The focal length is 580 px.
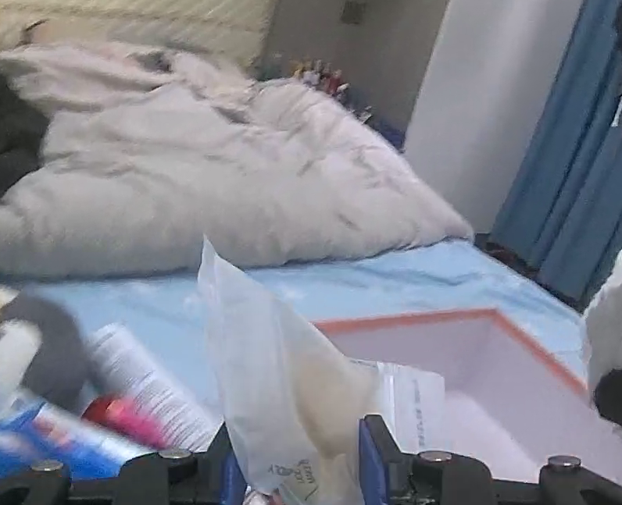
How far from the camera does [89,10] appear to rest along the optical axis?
1.690 m

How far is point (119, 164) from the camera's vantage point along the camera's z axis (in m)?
0.786

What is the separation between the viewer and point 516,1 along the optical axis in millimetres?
1980

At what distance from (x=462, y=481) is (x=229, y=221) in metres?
0.686

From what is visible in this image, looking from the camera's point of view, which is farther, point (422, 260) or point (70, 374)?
point (422, 260)

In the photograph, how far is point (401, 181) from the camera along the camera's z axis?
1209 mm

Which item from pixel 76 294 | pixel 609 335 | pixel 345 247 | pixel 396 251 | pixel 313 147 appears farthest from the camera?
pixel 313 147

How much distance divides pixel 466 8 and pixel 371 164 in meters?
1.043

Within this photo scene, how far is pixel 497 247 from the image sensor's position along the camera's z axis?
8.568 ft

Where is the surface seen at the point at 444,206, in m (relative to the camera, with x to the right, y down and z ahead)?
(0.277, -0.098, 1.202)

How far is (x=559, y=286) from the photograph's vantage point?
7.755 ft

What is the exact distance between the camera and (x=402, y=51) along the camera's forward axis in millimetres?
2063

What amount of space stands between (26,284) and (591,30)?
2350 millimetres

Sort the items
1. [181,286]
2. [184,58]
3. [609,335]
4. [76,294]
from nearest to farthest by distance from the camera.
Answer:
1. [609,335]
2. [76,294]
3. [181,286]
4. [184,58]

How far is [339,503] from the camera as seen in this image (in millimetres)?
139

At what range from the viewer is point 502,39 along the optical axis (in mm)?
2048

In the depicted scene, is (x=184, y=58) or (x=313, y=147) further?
(x=184, y=58)

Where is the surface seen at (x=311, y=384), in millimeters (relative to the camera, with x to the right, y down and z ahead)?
(0, 34, 149)

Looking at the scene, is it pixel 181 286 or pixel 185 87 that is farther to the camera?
pixel 185 87

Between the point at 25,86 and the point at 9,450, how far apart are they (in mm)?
820

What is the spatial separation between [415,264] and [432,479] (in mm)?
879

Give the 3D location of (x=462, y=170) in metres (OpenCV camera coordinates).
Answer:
(0.619, -0.340, 2.331)

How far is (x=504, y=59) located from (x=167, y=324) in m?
1.907
